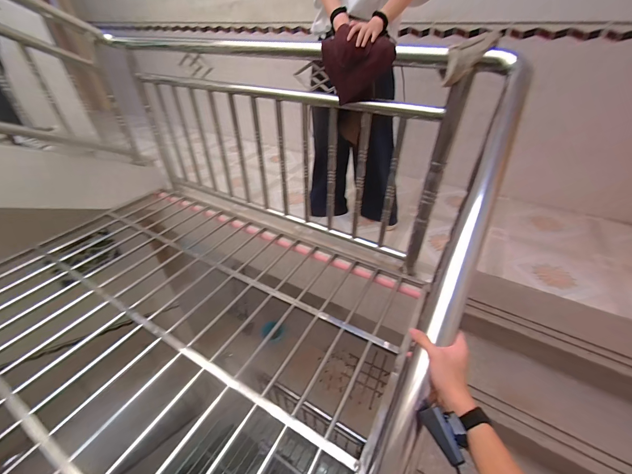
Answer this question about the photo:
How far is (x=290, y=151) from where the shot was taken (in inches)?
87.12

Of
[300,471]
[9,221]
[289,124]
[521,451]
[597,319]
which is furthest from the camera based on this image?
[289,124]

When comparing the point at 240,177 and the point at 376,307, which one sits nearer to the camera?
the point at 376,307

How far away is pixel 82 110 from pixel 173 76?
1.878 ft

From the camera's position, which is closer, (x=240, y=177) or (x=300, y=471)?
(x=300, y=471)

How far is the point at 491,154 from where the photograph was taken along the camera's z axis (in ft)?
2.076

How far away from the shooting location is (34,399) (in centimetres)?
87.9

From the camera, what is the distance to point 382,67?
0.895 meters

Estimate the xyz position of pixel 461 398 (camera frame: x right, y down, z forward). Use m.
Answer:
(0.220, 0.244, 0.420)

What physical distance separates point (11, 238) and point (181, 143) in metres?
0.962

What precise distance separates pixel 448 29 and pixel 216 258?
6.124 feet

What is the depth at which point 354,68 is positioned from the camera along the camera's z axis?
3.043ft

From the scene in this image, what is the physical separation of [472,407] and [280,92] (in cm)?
119.3

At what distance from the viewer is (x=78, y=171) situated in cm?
161.5

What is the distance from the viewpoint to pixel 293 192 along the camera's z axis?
1.873 m

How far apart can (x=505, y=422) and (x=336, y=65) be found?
1.372 m

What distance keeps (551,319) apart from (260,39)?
253.9cm

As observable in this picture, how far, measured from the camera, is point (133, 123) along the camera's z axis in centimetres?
172.9

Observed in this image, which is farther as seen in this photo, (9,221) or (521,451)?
(9,221)

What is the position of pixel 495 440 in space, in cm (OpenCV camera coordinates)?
(24.0, 27.2, 37.1)

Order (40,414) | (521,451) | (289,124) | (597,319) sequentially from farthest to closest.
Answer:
(289,124) → (597,319) → (521,451) → (40,414)

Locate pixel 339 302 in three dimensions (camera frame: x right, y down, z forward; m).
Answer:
(0.121, 0.332, 1.406)

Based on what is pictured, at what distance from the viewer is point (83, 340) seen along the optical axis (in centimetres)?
105.0
